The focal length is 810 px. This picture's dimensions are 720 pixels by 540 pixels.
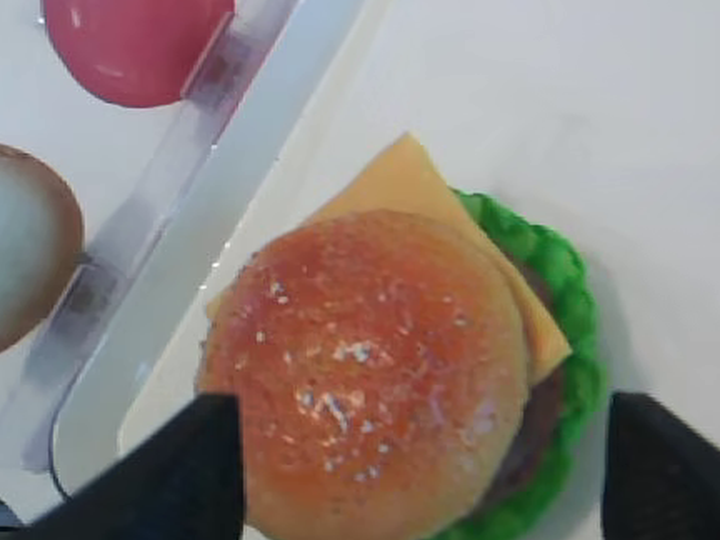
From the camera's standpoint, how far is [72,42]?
0.303 metres

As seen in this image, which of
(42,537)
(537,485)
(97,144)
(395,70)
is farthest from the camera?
(97,144)

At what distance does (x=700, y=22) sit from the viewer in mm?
250

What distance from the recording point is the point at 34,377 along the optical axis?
14.24 inches

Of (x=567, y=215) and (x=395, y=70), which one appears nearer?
(x=567, y=215)

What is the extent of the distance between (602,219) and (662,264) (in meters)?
0.024

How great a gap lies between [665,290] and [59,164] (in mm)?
286

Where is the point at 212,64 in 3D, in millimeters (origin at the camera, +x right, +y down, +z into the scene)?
(-56, -79, 320)

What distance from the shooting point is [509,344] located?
0.571 feet

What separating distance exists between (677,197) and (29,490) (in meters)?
0.279

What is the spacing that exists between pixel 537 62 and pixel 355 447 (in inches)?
6.64

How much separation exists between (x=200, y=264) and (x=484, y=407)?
18.2 centimetres

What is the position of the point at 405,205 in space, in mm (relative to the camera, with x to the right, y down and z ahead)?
(13, -18, 231)

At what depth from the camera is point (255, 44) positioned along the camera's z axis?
0.324 meters

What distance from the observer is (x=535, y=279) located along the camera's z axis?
0.226 meters

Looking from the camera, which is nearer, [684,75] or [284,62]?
[684,75]

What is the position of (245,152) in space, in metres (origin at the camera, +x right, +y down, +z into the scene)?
(-0.043, -0.045, 0.316)

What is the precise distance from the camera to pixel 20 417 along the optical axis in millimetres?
360

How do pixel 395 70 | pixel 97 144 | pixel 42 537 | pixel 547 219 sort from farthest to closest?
pixel 97 144 → pixel 395 70 → pixel 547 219 → pixel 42 537

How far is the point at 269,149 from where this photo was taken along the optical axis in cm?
32.0

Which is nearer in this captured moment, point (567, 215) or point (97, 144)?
point (567, 215)

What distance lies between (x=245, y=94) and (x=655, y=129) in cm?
14.9

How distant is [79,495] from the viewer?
91 millimetres
